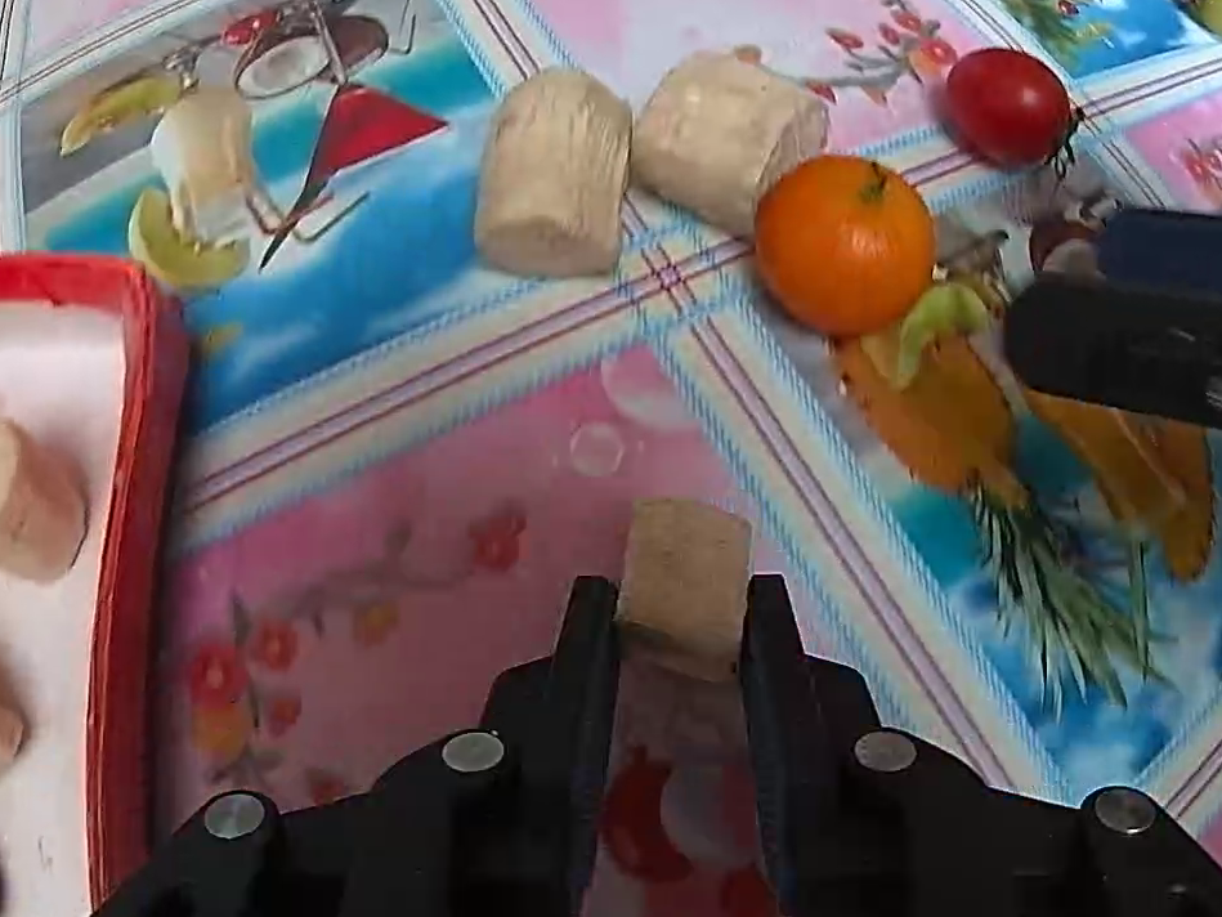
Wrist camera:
With the gripper opened to 1 centimetre, will the pale fruit chunk at column 554, row 174 fit between the fingers?
(A) Yes (B) No
(B) No
Report the point-to-point distance between the pale fruit chunk at column 554, row 174 and the red tomato at column 1005, row 104.
(A) 18.1 centimetres (B) 29.6 centimetres (C) 11.1 centimetres (D) 6.8 centimetres
(C) 11.1 centimetres
Of the red tomato at column 1005, row 104 and the pale fruit chunk at column 554, row 174, which has the smaller depth?
(A) the pale fruit chunk (B) the red tomato
(A) the pale fruit chunk
